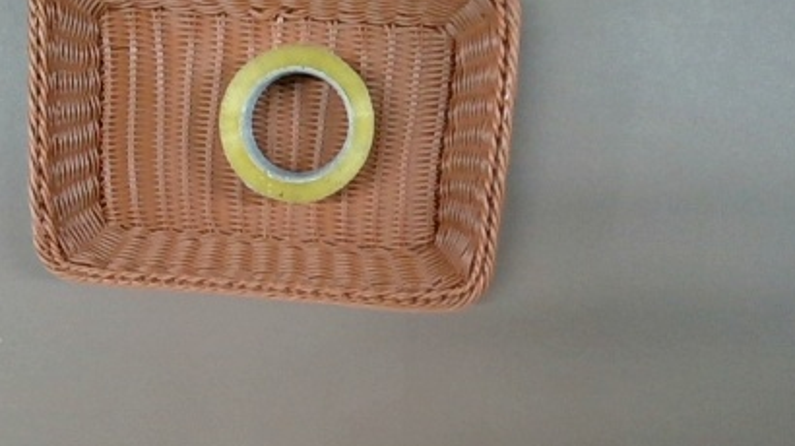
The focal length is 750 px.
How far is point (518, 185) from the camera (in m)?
0.602
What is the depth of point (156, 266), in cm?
57.9
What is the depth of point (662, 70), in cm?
58.0
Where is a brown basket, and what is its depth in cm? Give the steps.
Position in the image: (146, 26)
Opposite edges: (32, 105), (509, 141)
Apparent size = sqrt((509 - 32)**2 + (141 - 105)**2) = 478 px
Actual size ~ 34.4 cm
Depth = focal length * actual size / apparent size = 750 * 34.4 / 478 = 54.0 cm
